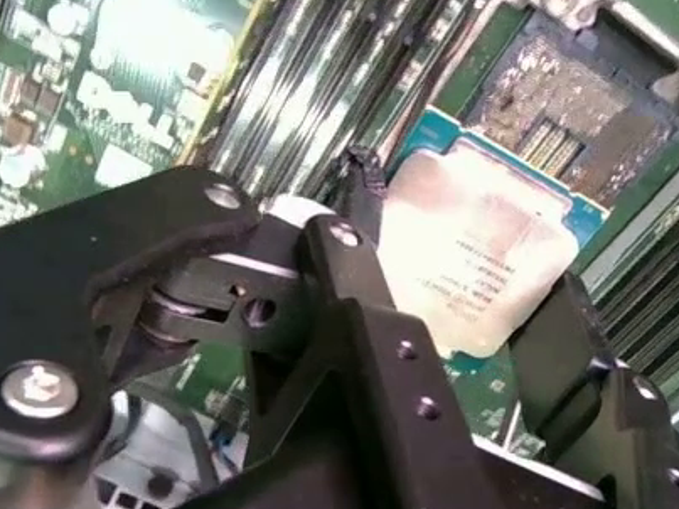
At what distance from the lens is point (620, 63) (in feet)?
0.536

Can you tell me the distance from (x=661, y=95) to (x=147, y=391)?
182mm

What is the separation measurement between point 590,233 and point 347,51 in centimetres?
7.4

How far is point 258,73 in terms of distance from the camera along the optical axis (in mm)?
174

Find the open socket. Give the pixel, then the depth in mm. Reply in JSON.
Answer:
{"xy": [582, 91], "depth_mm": 166}

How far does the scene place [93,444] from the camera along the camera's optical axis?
6.6 centimetres

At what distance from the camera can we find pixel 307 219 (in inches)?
4.77

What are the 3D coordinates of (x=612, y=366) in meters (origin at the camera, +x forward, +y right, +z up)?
(0.123, 0.053, -0.022)

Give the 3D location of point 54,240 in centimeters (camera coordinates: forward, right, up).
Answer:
(8.6, -3.5, 0.2)

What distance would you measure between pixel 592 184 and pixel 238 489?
143 millimetres

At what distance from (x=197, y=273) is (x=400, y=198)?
0.052 metres

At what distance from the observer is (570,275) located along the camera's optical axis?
151 mm

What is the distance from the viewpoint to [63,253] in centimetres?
8.5

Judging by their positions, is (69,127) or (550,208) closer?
(550,208)

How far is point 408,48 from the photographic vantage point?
16.8 cm

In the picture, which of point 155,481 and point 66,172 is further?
point 155,481

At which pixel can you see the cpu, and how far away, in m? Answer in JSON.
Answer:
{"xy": [482, 258], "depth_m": 0.147}

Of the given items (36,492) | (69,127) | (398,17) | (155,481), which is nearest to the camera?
(36,492)

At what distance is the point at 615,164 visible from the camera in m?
0.175
